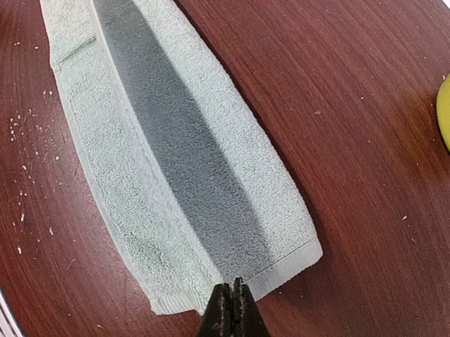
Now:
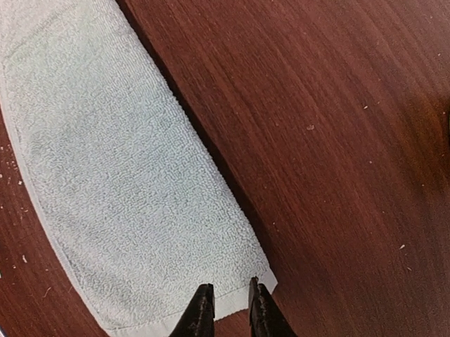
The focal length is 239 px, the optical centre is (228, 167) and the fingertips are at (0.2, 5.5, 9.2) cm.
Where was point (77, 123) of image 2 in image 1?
[148, 102]
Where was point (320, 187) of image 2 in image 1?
[329, 160]
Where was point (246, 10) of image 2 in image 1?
[263, 22]
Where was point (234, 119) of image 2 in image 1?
[256, 104]
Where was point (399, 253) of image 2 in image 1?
[402, 224]
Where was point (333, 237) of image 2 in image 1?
[342, 204]
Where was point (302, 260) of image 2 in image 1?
[317, 224]
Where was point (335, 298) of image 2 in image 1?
[348, 263]
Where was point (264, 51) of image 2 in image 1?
[278, 54]
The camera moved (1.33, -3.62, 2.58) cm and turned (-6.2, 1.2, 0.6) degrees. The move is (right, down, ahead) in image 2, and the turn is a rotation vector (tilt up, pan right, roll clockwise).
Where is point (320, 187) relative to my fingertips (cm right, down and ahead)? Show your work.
In image 1: (329, 160)
Lens distortion: small
Corrected for the turn = (329, 160) rotated by (6.2, -1.2, -0.6) degrees = (324, 133)
Shift in y = 133 - 187 = -54 px
Pixels from centre = 133 - 167 = -34 px
Depth = (focal length × move down - pixels from centre × move ahead) / shift = (239 × (-3.62) - (-34) × 2.58) / (-54) = (-865.18 - (-87.72)) / (-54) = -777.46 / (-54) = 14.4 cm
Right of the camera ≈ 5.9 cm
Down from the camera ≈ 1.3 cm
From the fingertips = (right, down, depth) - fingertips = (5.9, 1.3, 14.4) - (0.2, 5.5, 9.2) = (5.7, -4.2, 5.2) cm
If I closed now, would that point be between the fingertips? no
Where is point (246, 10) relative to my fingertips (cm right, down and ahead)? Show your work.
In image 1: (263, 22)
Lens distortion: large, but it has little effect on this depth
Corrected for the turn = (263, 22) rotated by (6.2, -1.2, -0.6) degrees = (259, -16)
Shift in y = -16 - 10 = -26 px
Pixels from centre = -16 - 167 = -183 px
Depth = (focal length × move down - pixels from centre × move ahead) / shift = (239 × (-3.62) - (-183) × 2.58) / (-26) = (-865.18 - (-472.14)) / (-26) = -393.04 / (-26) = 15.1 cm
Right of the camera ≈ 1.3 cm
Down from the camera ≈ -11.7 cm
From the fingertips = (right, down, depth) - fingertips = (1.3, -11.7, 15.1) - (0.2, 5.5, 9.2) = (1.1, -17.2, 5.9) cm
If I closed now, would that point be between the fingertips? no
